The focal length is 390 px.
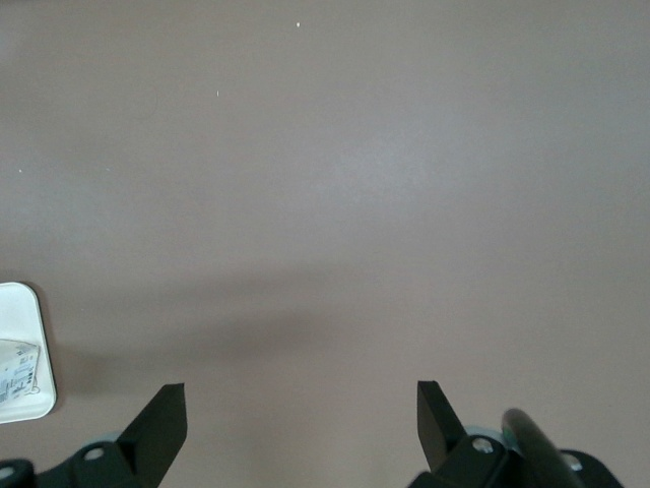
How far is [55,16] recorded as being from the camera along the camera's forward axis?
57.4 cm

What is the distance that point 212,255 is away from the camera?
608 millimetres

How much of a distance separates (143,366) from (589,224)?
0.735m

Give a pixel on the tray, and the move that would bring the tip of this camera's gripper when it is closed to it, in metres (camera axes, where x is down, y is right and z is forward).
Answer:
(18, 312), offset (0.044, -0.469, 0.441)

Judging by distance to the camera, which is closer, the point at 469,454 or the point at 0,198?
the point at 469,454

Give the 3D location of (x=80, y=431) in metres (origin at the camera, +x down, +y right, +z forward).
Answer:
(0.305, -0.404, 0.637)

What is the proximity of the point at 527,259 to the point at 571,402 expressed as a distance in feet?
0.809

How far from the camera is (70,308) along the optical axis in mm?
617

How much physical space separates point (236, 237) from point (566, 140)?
1.710 feet

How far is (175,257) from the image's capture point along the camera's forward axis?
60.9cm

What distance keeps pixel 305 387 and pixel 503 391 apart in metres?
0.318

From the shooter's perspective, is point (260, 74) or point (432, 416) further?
point (260, 74)

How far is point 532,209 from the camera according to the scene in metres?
0.598

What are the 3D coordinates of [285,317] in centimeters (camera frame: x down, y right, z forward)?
(11.3, -6.5, 61.7)

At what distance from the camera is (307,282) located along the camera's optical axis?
2.005ft

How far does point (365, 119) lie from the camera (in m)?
0.586

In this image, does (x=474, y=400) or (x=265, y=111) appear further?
(x=474, y=400)

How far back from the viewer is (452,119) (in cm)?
58.5
